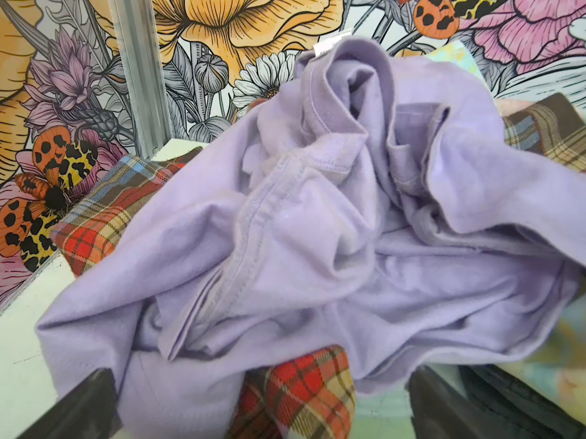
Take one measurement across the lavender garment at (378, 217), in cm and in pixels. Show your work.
Actual size ~ 24.9 cm
Edge pixels: (48, 311), (561, 166)
Apparent size = sqrt((561 - 48)**2 + (311 - 166)**2) = 533 px
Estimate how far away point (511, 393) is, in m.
0.157
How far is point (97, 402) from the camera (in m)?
0.082
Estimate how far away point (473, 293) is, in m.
0.167
